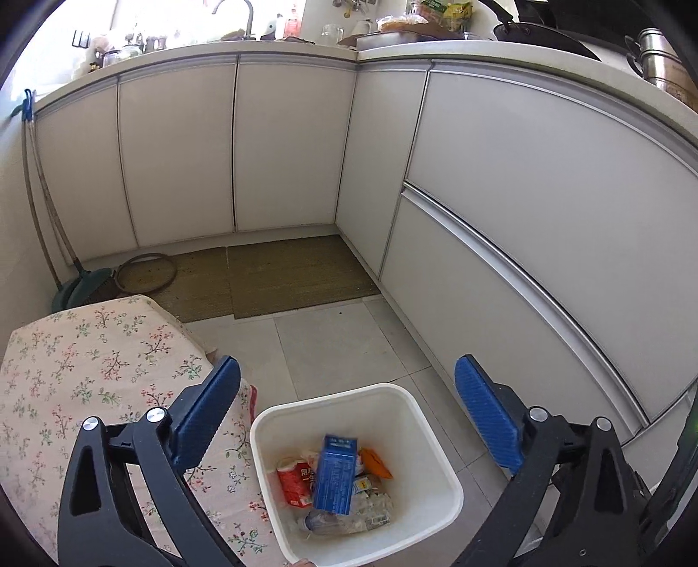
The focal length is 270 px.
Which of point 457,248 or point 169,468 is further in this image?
point 457,248

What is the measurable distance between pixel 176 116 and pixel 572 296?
1.072m

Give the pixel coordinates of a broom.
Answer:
(83,287)

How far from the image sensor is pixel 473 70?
356 mm

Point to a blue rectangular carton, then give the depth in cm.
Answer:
(333, 475), 32.5 cm

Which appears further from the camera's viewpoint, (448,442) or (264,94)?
(264,94)

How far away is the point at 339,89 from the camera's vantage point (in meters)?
0.750

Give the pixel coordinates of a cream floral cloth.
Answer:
[87, 370]

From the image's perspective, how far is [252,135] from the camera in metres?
0.752

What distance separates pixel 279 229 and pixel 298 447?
2.796 ft

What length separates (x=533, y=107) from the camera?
0.283m

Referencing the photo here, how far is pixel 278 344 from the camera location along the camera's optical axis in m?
0.715

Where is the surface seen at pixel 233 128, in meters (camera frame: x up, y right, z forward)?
(0.509, -0.373, 0.706)

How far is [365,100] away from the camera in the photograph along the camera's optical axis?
72.6cm

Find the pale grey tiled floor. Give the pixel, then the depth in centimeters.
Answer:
(331, 344), 74.4 centimeters

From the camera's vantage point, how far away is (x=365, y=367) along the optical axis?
0.699 meters

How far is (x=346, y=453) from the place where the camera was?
13.71 inches

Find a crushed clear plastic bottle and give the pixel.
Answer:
[331,521]

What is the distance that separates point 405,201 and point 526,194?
1.141ft

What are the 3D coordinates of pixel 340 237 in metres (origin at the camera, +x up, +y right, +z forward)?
(0.215, -0.035, 1.191)

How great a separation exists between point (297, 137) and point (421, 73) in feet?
1.600

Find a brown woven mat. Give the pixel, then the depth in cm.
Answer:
(283, 274), 94.3 cm

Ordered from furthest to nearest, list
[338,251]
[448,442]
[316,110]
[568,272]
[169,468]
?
1. [338,251]
2. [316,110]
3. [448,442]
4. [568,272]
5. [169,468]
